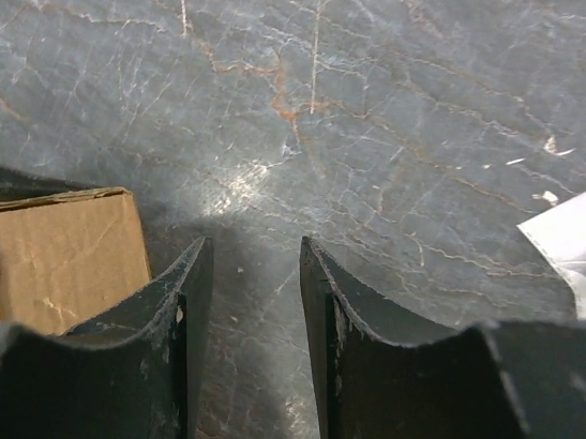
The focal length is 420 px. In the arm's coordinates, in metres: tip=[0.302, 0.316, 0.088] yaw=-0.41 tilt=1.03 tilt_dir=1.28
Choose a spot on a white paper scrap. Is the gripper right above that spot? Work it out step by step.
White paper scrap: at (569, 251)
Where the gripper would land: (284, 250)
Error right in the image ≈ 0.132 m
Error up in the image ≈ -0.003 m
Image right, in the arm's axes = (cos(yaw), sin(yaw)) = (cos(-0.41), sin(-0.41)) = (0.917, -0.399)
Image up, in the arm's axes = (-sin(yaw), cos(yaw)) = (0.399, 0.917)
Move = error right * image right + error up * image up = 0.132 * (0.917, -0.399) + (-0.003) * (0.399, 0.917) = (0.120, -0.055) m
Goal = tip + move = (0.302, 0.316) + (0.120, -0.055) = (0.422, 0.261) m
Length of the move = sqrt(0.120^2 + (-0.055)^2) = 0.132 m
Lined up (within 0.02 m)? 0.132 >= 0.02, so no
